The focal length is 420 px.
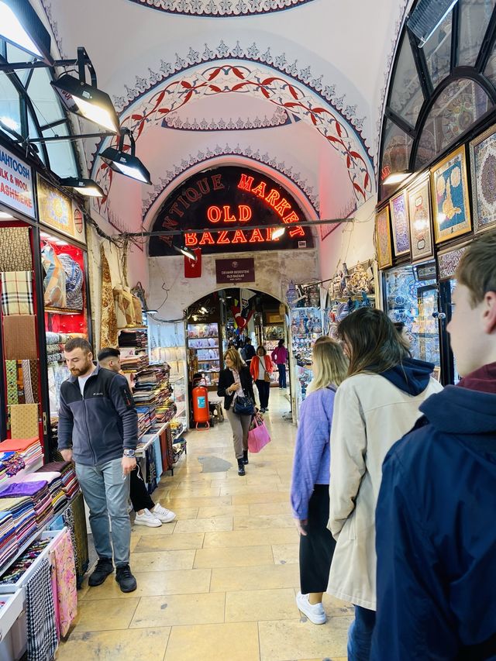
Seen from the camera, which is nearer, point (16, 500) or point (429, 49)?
point (16, 500)

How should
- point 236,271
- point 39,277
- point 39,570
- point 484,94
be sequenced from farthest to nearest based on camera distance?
point 236,271
point 39,277
point 484,94
point 39,570

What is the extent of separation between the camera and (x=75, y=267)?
13.8ft

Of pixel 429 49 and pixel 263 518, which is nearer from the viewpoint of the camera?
pixel 429 49

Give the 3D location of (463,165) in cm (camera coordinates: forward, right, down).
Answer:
(278, 142, -109)

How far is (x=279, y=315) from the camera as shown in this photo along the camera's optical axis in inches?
645

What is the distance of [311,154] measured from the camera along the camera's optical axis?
7.12m

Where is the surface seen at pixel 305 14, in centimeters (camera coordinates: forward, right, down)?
(406, 55, -304)

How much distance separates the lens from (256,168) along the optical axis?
7918 millimetres

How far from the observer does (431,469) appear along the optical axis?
0.67 meters

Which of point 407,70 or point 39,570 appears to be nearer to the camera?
point 39,570

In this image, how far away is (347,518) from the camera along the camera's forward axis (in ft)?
5.52

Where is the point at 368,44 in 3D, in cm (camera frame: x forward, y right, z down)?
(421, 120, -285)

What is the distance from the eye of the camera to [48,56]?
2.12 m

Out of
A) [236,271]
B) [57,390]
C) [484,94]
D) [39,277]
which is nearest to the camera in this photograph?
[484,94]

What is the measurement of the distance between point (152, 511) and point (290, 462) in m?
2.32

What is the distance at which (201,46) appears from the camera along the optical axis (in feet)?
14.6

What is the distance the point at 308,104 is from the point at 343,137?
0.58 m

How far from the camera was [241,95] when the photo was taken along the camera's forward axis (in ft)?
21.0

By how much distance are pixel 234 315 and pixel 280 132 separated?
7.85 m

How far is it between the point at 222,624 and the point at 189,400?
19.9 feet

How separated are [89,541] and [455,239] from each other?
4000mm

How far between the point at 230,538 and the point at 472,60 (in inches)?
160
